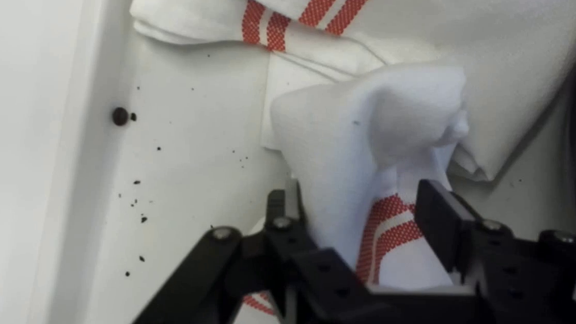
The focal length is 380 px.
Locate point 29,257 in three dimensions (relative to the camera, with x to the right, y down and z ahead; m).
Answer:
(-0.170, 0.063, 0.251)

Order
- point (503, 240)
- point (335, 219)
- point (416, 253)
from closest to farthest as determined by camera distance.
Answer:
point (503, 240) < point (335, 219) < point (416, 253)

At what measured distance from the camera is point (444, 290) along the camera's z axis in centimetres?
10.2

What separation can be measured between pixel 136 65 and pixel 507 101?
0.198 m

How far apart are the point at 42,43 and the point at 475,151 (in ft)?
0.833

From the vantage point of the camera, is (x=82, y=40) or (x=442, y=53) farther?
(x=82, y=40)

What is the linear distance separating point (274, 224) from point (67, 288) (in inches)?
6.93

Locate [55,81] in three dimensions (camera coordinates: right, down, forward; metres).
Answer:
(-0.143, -0.050, 0.234)

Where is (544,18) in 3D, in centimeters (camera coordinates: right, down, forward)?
(10.9, -6.1, 16.0)

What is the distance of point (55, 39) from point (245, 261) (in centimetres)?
20.3

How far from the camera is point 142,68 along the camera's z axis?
22.2cm

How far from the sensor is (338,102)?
0.145 meters

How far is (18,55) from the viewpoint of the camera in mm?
236

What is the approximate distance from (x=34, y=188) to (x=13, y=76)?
7.2 cm

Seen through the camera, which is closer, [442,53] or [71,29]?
[442,53]

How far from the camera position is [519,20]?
16.2 centimetres

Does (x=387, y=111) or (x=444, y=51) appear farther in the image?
(x=444, y=51)

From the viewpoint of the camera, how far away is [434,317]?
89 mm

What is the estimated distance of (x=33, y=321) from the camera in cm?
22.3

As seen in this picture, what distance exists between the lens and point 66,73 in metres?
0.232

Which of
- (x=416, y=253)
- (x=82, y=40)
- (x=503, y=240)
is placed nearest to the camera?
(x=503, y=240)

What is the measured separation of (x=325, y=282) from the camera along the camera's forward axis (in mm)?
90

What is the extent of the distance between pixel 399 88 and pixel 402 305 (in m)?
0.085
